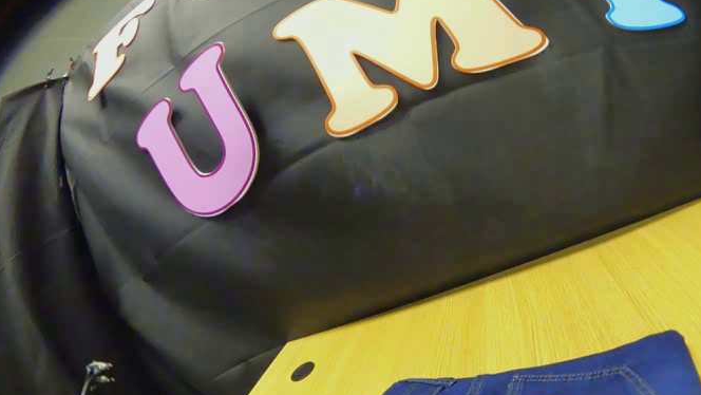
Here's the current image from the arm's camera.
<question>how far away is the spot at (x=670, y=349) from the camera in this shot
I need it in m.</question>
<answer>0.142 m.</answer>
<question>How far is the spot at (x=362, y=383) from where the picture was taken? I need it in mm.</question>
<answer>420 mm.</answer>
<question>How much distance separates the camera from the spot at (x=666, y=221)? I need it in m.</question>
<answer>0.342 m.</answer>
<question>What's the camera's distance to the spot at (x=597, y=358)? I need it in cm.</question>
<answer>19.4 cm.</answer>
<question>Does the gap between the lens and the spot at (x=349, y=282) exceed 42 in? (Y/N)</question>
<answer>N.</answer>
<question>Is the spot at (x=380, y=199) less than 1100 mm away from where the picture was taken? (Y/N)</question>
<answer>Y.</answer>
